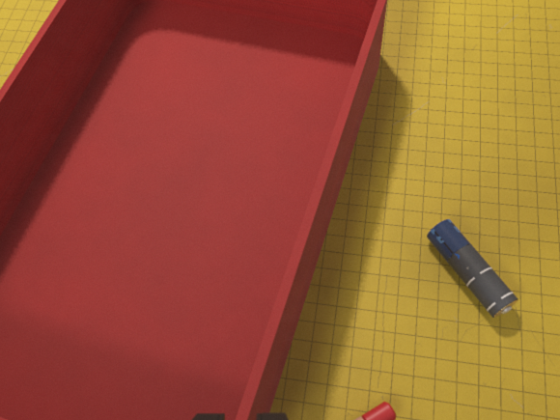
<question>Work out how far the battery at (472, 268) is from the camera's viewpoint.</question>
<answer>281 mm</answer>
<question>Work out how far the bin at (147, 208) is from the camera's viewpoint.</question>
<answer>319 mm</answer>
<question>Work out how far the point at (222, 39) is from the camera's viewpoint.</question>
<answer>376 mm</answer>
